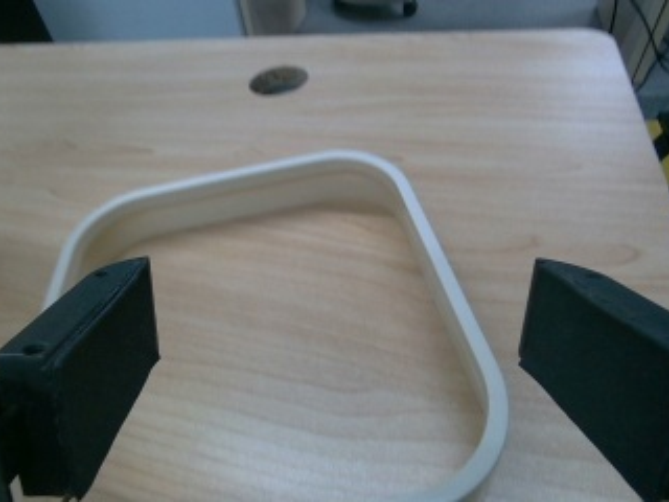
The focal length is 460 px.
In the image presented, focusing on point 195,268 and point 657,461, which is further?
point 195,268

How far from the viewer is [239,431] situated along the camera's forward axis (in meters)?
0.18

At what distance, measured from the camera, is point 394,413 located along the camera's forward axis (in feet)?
0.58

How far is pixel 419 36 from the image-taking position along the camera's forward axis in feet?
1.30

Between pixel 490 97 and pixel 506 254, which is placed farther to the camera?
pixel 490 97

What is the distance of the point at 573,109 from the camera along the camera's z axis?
11.85 inches

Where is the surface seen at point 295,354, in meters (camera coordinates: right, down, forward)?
(-0.017, 0.045, 0.198)

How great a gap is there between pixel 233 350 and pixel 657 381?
164 mm

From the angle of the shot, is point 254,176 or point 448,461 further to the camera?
point 254,176

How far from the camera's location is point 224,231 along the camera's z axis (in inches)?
10.01

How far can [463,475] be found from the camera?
0.13m

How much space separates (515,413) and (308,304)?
0.317ft

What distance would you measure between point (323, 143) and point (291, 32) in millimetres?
1706

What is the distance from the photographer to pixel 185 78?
1.289 feet

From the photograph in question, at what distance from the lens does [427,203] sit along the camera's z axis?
0.26m

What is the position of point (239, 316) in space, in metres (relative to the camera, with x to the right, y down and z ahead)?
(-0.046, 0.031, 0.214)

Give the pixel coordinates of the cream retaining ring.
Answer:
[440,283]

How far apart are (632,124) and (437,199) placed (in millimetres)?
133
